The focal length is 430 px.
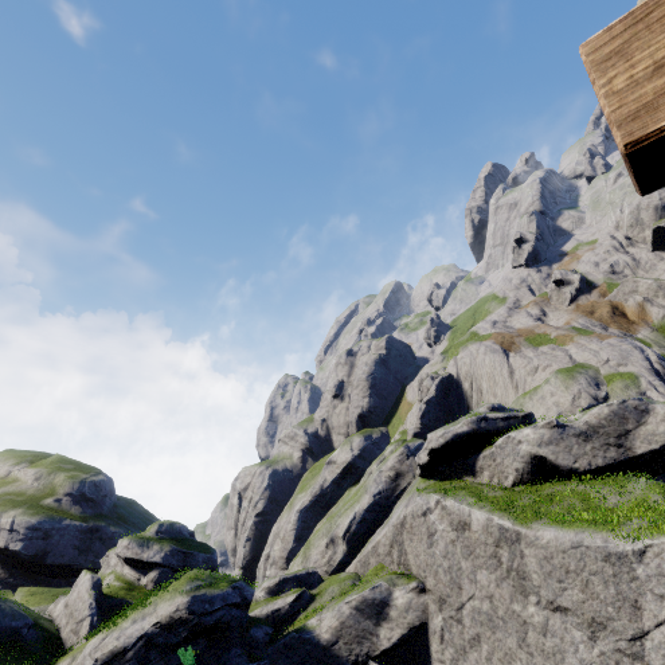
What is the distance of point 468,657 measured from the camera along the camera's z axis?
25.5 m

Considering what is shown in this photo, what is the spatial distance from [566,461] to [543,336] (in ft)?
112

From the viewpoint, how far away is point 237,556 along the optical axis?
6472 cm

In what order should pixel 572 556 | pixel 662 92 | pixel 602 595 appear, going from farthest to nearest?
pixel 572 556 → pixel 602 595 → pixel 662 92

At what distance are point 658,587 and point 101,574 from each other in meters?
41.5

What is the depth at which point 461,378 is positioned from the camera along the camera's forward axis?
197ft

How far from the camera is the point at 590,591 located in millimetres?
19733

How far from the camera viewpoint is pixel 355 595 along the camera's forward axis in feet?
96.7

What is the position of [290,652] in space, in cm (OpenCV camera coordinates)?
(-286, 2203, 2807)

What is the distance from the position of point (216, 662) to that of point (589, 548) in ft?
72.7

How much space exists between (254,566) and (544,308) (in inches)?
2434

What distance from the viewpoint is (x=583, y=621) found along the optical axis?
19636 mm

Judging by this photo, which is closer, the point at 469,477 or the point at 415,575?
the point at 415,575

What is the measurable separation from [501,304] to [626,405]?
50.4 meters

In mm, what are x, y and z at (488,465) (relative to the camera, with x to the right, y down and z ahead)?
(11729, 10159, 32064)

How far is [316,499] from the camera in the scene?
2433 inches

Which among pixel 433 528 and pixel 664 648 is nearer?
pixel 664 648

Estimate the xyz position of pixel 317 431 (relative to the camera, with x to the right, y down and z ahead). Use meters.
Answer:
(-2.73, 18.37, 76.99)

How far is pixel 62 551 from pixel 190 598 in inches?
1226

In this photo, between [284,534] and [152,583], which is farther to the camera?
[284,534]

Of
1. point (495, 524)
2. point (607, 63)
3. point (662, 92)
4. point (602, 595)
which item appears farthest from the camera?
point (495, 524)

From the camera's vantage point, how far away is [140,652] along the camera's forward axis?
24472 mm

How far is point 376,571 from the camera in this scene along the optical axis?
109ft
